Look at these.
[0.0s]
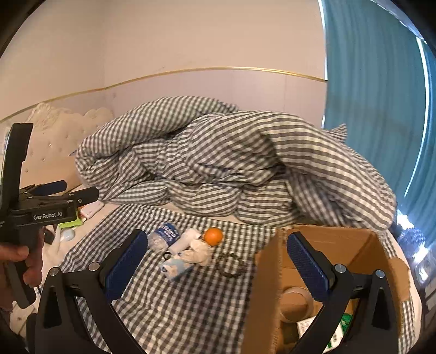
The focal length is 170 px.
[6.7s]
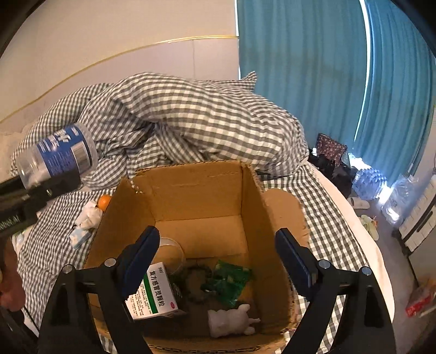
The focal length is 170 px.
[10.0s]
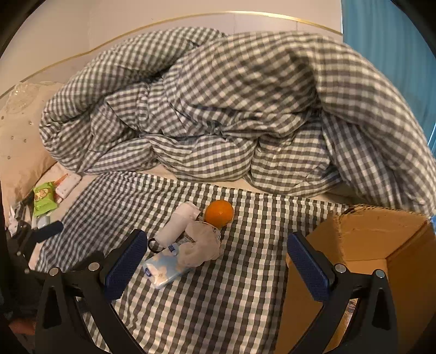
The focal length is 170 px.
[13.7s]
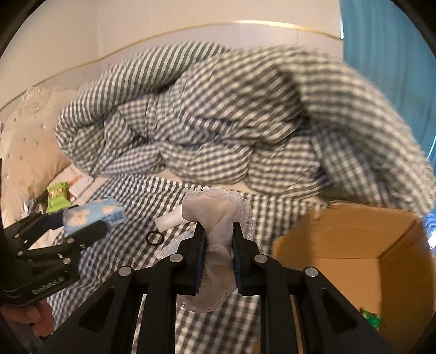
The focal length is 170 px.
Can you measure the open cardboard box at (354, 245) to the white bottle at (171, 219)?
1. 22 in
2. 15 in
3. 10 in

2

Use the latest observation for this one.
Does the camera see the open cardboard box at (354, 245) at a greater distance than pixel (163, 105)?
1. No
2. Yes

1

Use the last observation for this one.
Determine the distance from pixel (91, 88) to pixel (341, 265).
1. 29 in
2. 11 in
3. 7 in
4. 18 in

1

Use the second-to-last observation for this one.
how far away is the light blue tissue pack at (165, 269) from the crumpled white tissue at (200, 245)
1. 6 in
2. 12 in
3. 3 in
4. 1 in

3

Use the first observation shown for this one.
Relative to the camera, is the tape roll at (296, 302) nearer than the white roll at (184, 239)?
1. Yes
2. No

1

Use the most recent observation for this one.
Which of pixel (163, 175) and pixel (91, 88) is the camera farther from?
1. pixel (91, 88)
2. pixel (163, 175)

2

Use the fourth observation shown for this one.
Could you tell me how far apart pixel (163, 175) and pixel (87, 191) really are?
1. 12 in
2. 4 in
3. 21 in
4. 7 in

1

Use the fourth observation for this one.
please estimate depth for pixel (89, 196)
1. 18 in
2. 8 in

1

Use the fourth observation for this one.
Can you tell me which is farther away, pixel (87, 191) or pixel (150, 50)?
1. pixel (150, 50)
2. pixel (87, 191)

2

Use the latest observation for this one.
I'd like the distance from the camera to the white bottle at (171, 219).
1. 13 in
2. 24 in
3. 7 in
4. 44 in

1

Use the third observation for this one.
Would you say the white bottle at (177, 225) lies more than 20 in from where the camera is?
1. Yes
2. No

2

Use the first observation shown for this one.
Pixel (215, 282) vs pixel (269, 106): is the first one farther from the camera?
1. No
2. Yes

1

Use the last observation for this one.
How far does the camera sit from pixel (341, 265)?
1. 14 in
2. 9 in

2

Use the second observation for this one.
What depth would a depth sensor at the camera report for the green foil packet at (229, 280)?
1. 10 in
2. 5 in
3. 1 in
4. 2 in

1

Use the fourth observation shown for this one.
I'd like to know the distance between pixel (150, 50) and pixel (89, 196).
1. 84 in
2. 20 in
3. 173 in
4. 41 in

2

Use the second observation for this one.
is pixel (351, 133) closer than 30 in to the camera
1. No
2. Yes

1

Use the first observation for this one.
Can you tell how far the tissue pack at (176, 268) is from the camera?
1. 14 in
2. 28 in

1

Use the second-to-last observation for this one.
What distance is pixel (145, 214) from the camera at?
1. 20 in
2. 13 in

2

